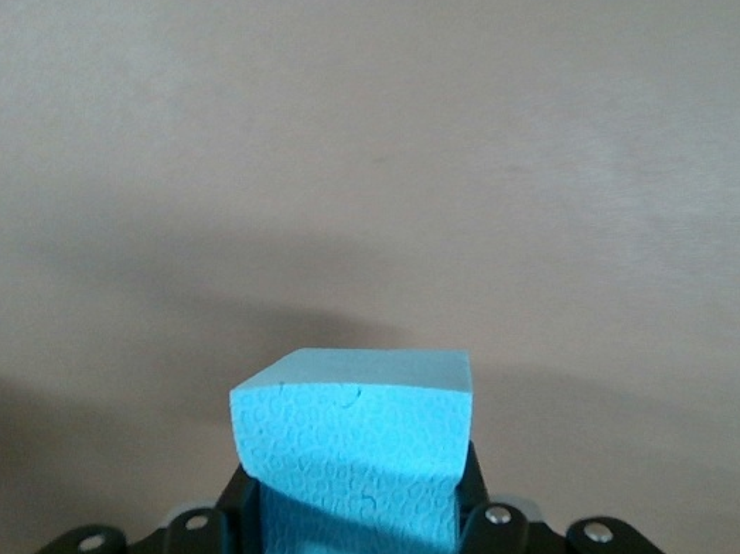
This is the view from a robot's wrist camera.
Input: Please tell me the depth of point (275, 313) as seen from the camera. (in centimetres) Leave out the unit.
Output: 28.1
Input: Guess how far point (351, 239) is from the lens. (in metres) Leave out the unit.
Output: 0.272
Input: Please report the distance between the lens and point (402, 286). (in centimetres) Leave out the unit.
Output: 27.2
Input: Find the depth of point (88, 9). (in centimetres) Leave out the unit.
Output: 27.6
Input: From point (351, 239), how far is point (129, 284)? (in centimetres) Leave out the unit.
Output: 11.8
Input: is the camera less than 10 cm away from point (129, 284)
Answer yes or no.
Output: no
